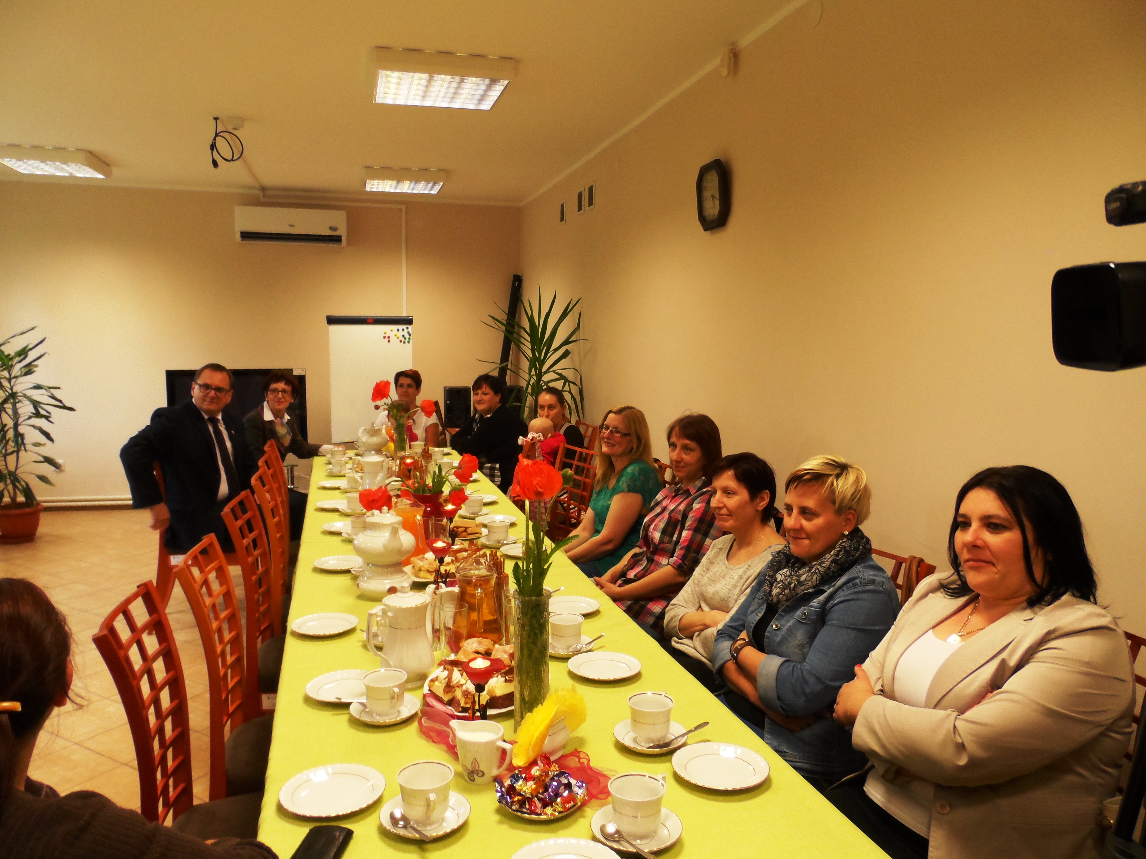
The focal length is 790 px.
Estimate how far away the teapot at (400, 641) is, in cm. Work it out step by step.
Edge pixels: (409, 591), (409, 681)
True size: about 19.9 cm
Size in pixels = 681 - 591 = 90 px
Distance = focal length * true size / size in pixels = 790 * 19.9 / 90 = 174.7 cm
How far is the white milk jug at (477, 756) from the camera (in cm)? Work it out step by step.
Edge pixels: (481, 719), (481, 785)
True size: about 11.3 cm
Size in pixels = 785 - 719 = 66 px
Distance = focal length * true size / size in pixels = 790 * 11.3 / 66 = 135.3 cm
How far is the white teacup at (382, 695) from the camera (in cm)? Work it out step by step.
Edge pixels: (385, 668), (385, 717)
True size: about 9.5 cm
Size in pixels = 717 - 668 = 49 px
Distance = focal length * true size / size in pixels = 790 * 9.5 / 49 = 153.2 cm
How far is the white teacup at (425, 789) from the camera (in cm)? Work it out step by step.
Edge pixels: (425, 760), (425, 825)
True size: about 10.1 cm
Size in pixels = 825 - 760 = 65 px
Distance = focal length * true size / size in pixels = 790 * 10.1 / 65 = 122.8 cm
